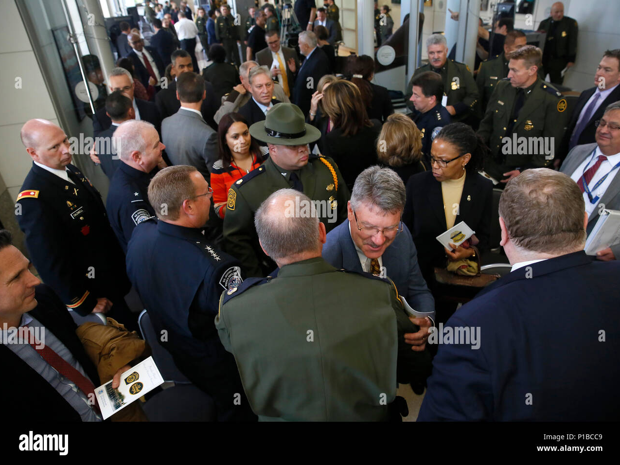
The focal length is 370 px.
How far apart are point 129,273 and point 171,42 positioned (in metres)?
8.01

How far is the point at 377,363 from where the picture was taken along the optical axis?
1.42 meters

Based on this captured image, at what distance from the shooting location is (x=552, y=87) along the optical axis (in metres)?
3.74

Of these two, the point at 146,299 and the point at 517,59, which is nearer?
the point at 146,299

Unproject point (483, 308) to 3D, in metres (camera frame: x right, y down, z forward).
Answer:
(0.62, 0.27, 1.34)

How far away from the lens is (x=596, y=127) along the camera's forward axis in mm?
3638

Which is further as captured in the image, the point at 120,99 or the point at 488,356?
the point at 120,99

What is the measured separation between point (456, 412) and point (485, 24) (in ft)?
22.3

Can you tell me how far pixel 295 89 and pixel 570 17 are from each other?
5.95 metres

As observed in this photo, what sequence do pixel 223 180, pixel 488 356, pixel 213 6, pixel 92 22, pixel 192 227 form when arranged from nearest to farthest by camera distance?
pixel 488 356 → pixel 192 227 → pixel 223 180 → pixel 92 22 → pixel 213 6

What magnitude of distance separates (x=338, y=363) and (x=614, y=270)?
3.38ft

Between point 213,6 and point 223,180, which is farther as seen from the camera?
point 213,6

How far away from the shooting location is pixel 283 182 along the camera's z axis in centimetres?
254

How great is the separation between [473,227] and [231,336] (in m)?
1.94

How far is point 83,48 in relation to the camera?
5302mm

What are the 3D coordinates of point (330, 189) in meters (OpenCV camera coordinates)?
(0.15, -0.31, 2.69)

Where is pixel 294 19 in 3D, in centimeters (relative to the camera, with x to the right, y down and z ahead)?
(-39, -553, 971)

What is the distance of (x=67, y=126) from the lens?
438 cm

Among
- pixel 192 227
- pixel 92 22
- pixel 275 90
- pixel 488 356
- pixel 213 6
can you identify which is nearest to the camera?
pixel 488 356

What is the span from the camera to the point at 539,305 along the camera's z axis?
4.19ft

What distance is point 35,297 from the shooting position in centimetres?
175

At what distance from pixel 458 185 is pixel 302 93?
3456 mm

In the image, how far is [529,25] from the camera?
25.3 feet
